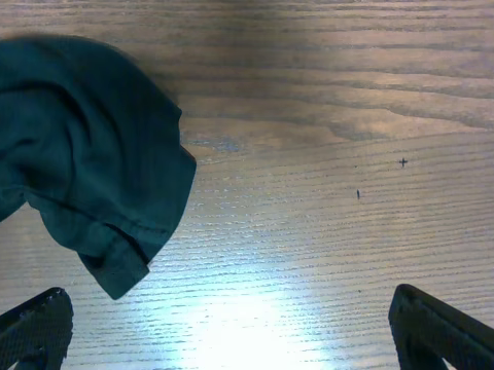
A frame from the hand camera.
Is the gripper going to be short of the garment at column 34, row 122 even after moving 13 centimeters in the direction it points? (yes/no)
no
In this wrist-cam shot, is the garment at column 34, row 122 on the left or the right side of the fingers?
left
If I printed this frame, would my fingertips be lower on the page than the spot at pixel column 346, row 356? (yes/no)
no
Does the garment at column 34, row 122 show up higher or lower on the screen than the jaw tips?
higher
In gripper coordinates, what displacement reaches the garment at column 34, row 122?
10.3 centimeters to the left, 2.3 centimeters up, 10.8 centimeters forward
